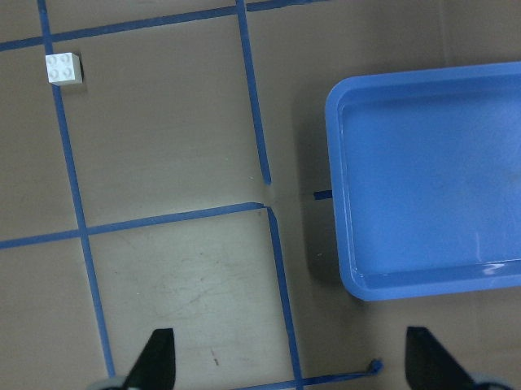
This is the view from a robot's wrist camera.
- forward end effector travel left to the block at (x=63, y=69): 30.5 cm
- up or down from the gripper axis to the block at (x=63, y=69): up
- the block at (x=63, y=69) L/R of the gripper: left
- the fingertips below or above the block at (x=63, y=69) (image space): below
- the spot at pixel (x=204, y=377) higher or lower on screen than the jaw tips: lower
